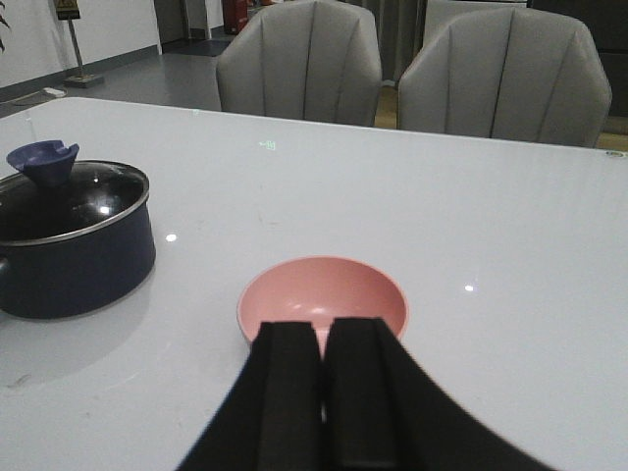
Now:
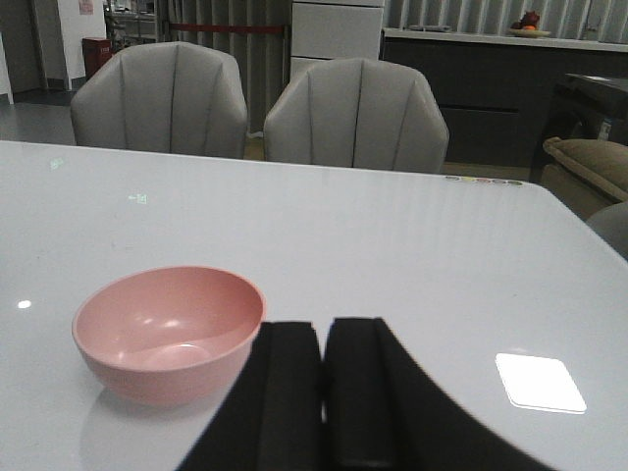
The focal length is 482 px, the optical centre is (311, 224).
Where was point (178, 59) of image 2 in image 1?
[315, 17]
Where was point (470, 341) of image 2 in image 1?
[625, 359]
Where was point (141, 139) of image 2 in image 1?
[277, 99]
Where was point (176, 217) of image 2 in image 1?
[314, 192]
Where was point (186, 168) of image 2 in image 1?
[323, 137]
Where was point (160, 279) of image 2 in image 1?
[307, 267]
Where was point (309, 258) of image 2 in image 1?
[446, 245]
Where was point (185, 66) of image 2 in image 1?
[322, 24]
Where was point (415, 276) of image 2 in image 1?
[564, 274]
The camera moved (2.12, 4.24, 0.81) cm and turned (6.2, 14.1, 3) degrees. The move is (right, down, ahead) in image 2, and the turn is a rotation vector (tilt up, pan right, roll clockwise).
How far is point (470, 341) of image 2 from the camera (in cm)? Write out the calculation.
Same point in image 1: (625, 359)
Lens distortion: small
Without the rotation = (625, 359) rotated by (-6.2, -14.1, -3) degrees = (491, 385)
Parallax in y = 385 − 341 = 44 px
Pixels from centre = 385 − 224 = 161 px
Depth = (focal length × move down − pixels from centre × move ahead) / parallax = (482 × 4.24 − 161 × 0.81) / 44 = (2043.68 − 130.41) / 44 = 1913.27 / 44 = 43.5 cm
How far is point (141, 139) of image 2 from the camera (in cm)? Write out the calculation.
Same point in image 1: (277, 99)
Lens distortion: small
Without the rotation = (277, 99) rotated by (-6.2, -14.1, -3) degrees = (150, 154)
Parallax in y = 154 − 139 = 15 px
Pixels from centre = 154 − 224 = -70 px
Depth = (focal length × move down − pixels from centre × move ahead) / parallax = (482 × 4.24 − (-70) × 0.81) / 15 = (2043.68 − (-56.7)) / 15 = 2100.38 / 15 = 140.0 cm
